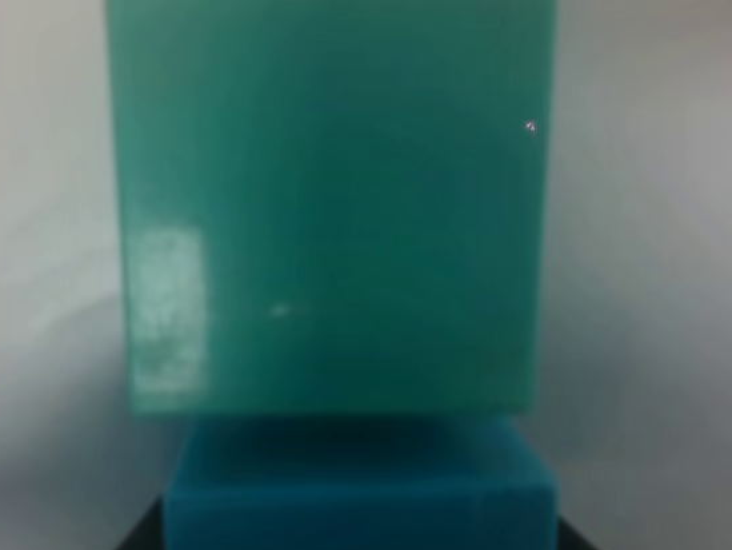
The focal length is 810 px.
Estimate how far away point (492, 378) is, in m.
0.090
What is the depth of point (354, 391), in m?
0.088
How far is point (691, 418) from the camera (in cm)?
12.5
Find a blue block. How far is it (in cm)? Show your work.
Position in the image: (368, 527)
Endpoints: (167, 529), (555, 529)
Span in the image = 555 - 167 = 388 px
Actual span ≈ 4.4 cm
Distance from the camera = focal length × actual span / span in the image = 810 × 4.4 / 388 = 9.2 cm
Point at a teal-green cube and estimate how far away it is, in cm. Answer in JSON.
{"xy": [334, 159], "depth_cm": 8.4}
